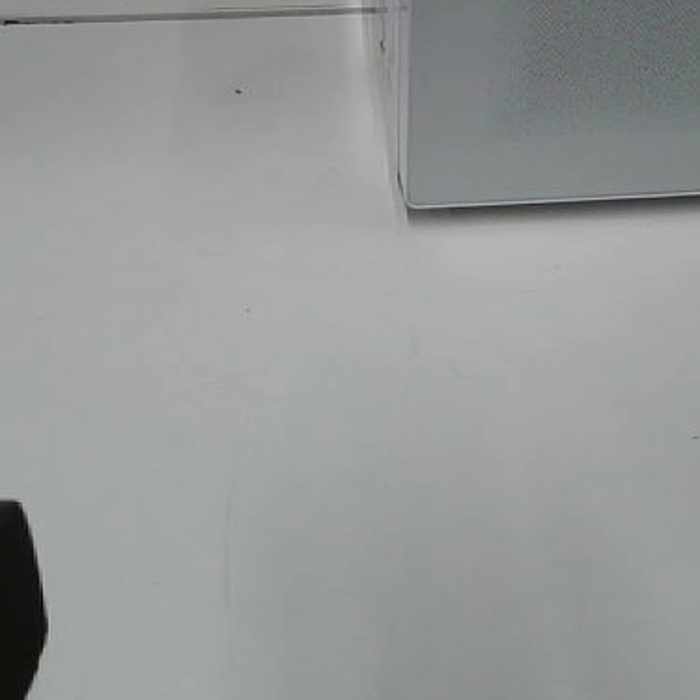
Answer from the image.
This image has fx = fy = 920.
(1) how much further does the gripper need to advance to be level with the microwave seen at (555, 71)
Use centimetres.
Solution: Approx. 38.6 centimetres.
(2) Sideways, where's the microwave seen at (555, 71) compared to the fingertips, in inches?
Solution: That's 3.3 inches right.
